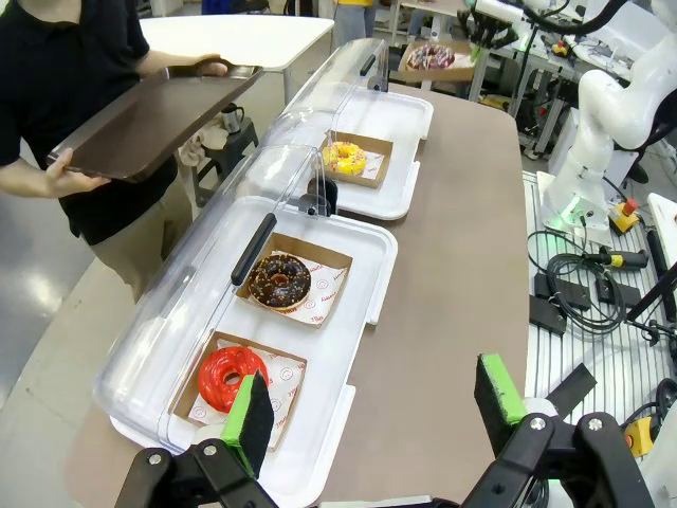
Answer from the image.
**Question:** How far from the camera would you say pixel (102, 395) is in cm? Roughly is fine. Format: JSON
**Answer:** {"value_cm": 32}

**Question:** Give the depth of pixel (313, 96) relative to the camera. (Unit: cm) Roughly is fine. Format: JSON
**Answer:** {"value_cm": 61}

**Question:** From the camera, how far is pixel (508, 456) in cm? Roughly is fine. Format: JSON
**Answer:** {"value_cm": 8}

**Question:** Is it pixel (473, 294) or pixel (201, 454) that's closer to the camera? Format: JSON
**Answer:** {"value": "pixel (201, 454)"}

